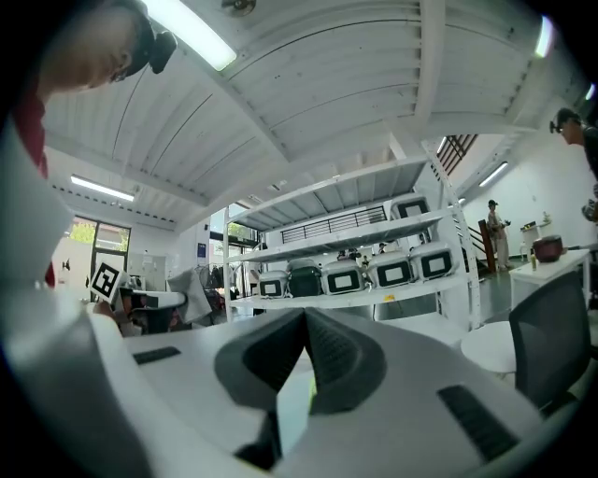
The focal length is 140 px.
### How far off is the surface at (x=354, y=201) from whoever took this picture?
1.42 m

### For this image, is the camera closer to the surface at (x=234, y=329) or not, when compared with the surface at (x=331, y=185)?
Yes

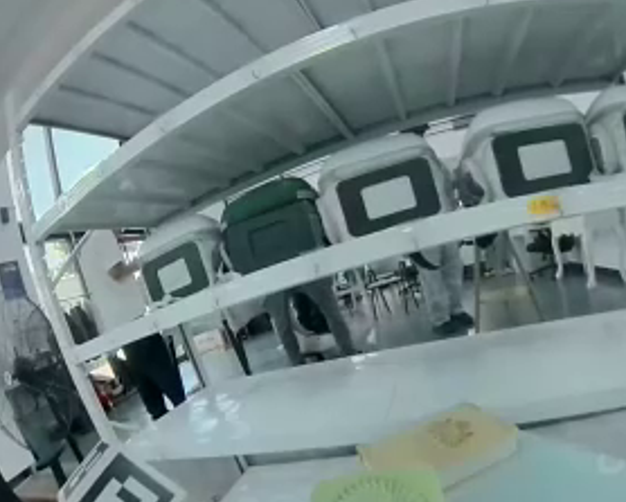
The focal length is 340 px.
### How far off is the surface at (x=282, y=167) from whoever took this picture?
1.37 m

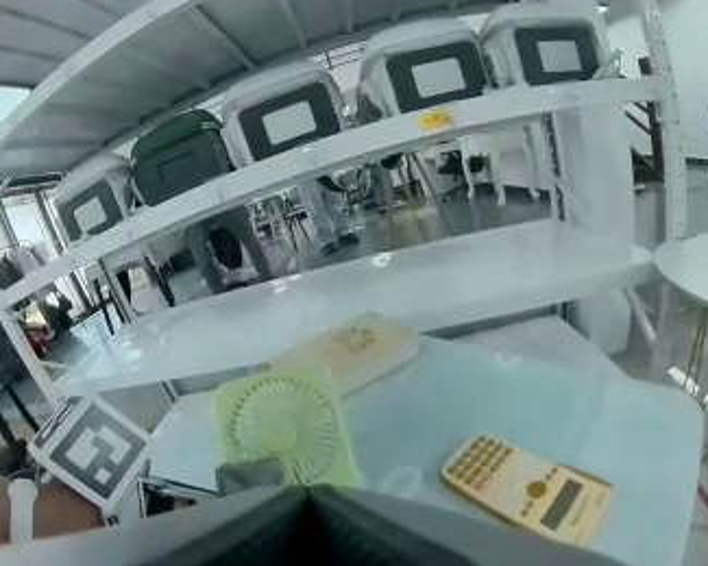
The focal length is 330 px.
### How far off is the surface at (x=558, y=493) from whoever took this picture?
0.24 m

